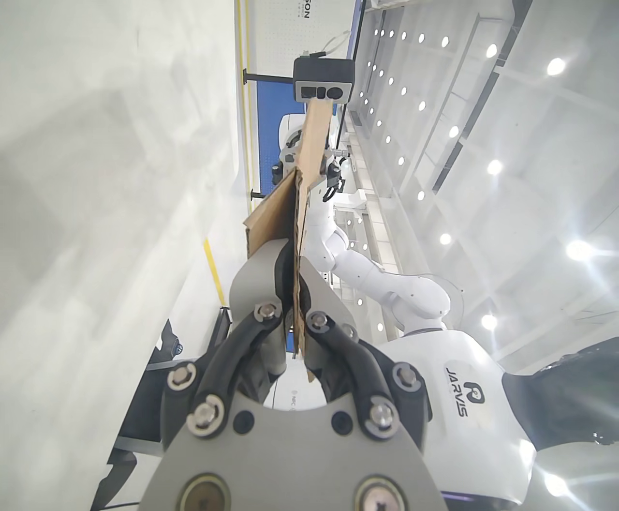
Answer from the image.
the spot at pixel 387,407 camera distance: 2 inches
range to the spot at pixel 373,283: 24 inches
the spot at pixel 361,225 camera depth: 260 inches
the spot at pixel 90,306 z-depth: 7 inches
